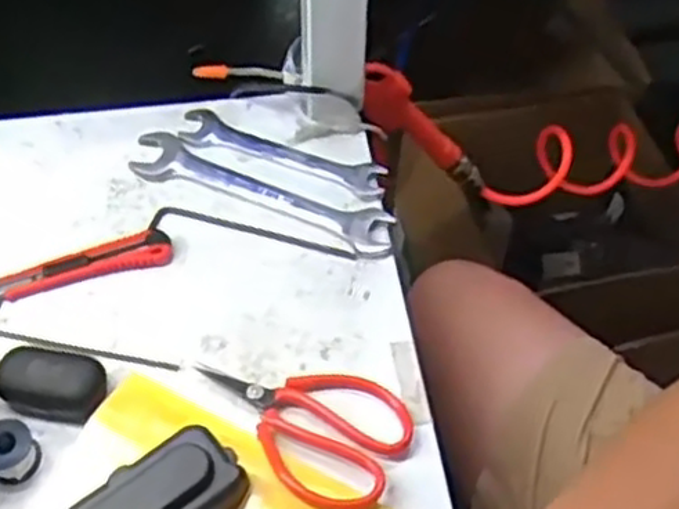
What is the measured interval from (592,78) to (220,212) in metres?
0.720

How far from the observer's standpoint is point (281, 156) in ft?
2.092

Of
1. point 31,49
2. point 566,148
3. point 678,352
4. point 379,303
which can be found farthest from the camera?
point 31,49

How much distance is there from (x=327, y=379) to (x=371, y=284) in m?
0.078

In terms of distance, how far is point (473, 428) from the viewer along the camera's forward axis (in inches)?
24.61

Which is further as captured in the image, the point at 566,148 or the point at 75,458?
the point at 566,148

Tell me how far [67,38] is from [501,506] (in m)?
1.327

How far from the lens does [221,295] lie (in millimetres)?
564

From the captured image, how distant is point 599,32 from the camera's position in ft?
3.950

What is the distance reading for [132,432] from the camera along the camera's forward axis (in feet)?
1.657

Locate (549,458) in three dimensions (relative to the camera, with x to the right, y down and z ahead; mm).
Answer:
(143, 139, 610)

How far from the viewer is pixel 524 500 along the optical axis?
61.7 cm

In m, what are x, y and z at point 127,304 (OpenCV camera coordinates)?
(-0.134, 0.032, 0.556)

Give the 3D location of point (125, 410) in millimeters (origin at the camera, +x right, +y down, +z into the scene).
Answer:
(-124, 90, 506)

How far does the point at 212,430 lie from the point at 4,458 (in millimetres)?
114

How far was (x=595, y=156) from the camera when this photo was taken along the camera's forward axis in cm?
117.5

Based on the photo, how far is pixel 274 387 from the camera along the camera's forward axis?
52.4 cm

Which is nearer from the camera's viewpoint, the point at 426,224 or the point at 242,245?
the point at 242,245

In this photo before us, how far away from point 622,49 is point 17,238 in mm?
924

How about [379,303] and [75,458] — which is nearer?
[75,458]

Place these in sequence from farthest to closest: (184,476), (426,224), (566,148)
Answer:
(426,224), (566,148), (184,476)

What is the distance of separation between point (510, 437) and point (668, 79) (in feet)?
3.555

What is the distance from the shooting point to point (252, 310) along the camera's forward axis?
0.562m
